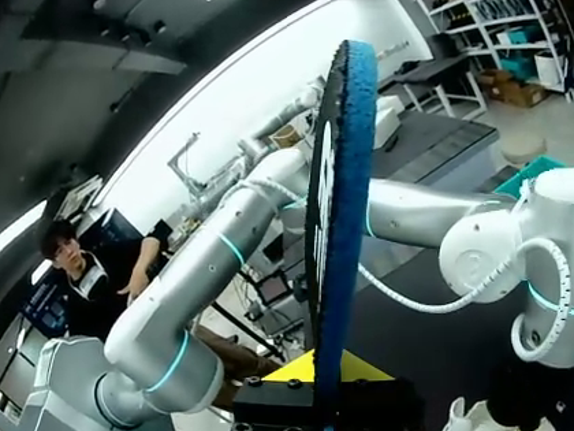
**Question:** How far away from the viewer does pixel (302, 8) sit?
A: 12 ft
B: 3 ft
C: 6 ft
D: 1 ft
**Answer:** A

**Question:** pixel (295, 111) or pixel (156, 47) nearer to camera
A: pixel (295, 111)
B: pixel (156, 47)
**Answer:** A

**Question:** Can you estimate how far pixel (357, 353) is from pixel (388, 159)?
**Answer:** 4 ft

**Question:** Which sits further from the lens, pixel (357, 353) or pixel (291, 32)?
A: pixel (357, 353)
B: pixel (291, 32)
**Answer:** B

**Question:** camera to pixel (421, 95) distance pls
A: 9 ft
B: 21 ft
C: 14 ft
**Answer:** C

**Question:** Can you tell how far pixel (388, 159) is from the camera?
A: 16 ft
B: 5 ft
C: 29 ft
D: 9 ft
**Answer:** B

